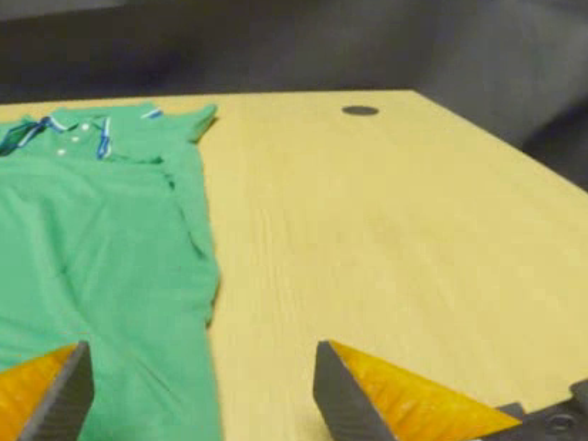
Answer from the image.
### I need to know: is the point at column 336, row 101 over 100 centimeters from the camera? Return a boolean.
false

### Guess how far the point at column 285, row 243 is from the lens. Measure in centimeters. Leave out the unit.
31.8

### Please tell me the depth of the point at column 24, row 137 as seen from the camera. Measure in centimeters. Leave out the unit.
50.3

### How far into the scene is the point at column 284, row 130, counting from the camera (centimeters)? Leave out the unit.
55.6

